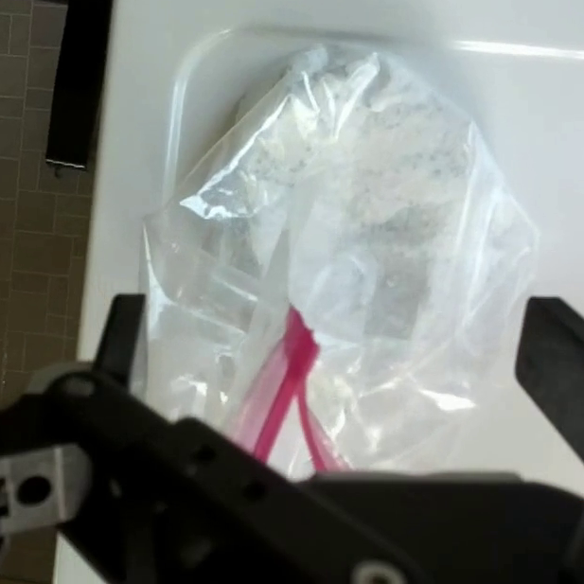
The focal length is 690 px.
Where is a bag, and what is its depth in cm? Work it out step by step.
Position in the image: (395, 157)
Edge pixels: (195, 166), (473, 395)
Size in pixels = sqrt((473 - 195)**2 + (395 - 166)**2) = 360 px
Physical size ~ 17.1 cm
Depth = focal length * physical size / size in pixels = 690 * 17.1 / 360 = 32.8 cm
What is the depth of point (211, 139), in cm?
33.6
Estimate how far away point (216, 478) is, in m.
0.09
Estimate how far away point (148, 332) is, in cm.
34.2
